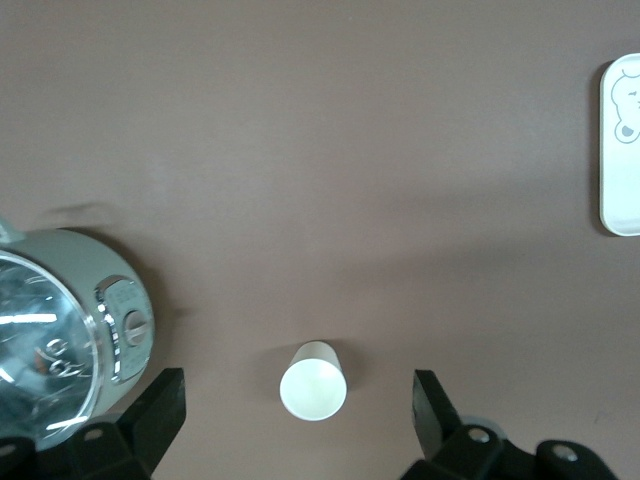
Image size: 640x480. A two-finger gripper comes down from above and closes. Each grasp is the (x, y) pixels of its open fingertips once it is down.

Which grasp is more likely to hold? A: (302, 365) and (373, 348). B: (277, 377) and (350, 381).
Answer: B

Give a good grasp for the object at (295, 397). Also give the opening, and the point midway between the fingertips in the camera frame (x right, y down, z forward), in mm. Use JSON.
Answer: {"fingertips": [[277, 374], [350, 381]], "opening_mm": 90, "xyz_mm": [-11, 164, 474]}

